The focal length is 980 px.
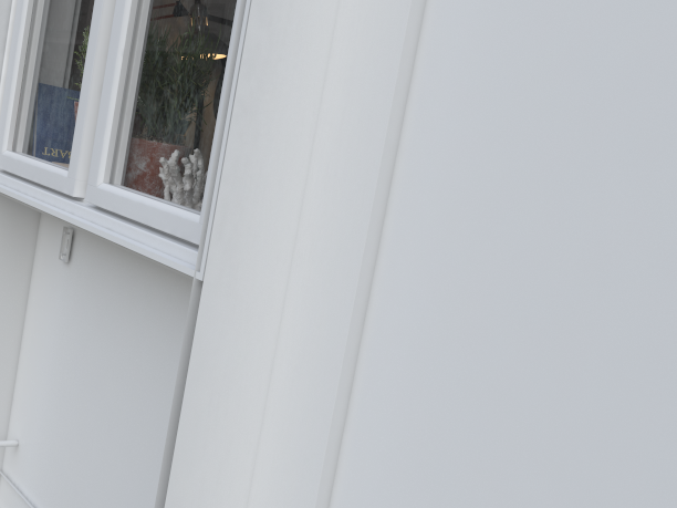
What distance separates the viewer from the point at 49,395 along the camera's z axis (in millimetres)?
2225

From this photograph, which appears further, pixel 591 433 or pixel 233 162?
pixel 233 162

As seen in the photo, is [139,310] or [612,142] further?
[139,310]

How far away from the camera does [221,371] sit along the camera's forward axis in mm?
1449

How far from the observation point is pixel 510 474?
1153 millimetres

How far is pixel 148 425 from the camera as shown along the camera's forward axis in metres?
1.85

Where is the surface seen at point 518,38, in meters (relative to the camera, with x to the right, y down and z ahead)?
(0.22, -0.26, 1.20)

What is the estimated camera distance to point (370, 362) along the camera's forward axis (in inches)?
53.8

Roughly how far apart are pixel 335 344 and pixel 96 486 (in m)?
0.86

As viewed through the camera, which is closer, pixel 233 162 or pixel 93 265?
pixel 233 162

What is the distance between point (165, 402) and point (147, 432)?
0.09m

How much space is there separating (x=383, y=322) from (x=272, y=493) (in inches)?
13.2

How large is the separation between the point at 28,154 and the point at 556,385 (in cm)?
142

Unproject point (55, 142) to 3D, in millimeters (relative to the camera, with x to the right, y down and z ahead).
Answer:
(-579, -229, 2015)

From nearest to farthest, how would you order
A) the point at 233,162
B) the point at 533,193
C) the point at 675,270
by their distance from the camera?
the point at 675,270 → the point at 533,193 → the point at 233,162

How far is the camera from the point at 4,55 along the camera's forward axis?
7.30 feet

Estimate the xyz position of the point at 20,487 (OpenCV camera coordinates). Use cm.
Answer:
(-75, 55, 231)

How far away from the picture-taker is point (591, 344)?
3.54 ft

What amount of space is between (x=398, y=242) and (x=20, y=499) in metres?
1.41

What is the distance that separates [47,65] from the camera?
2.09 meters

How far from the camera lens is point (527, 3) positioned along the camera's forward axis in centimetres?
119

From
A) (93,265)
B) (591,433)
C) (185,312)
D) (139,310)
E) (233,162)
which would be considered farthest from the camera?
(93,265)

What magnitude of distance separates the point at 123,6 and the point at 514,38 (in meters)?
0.84
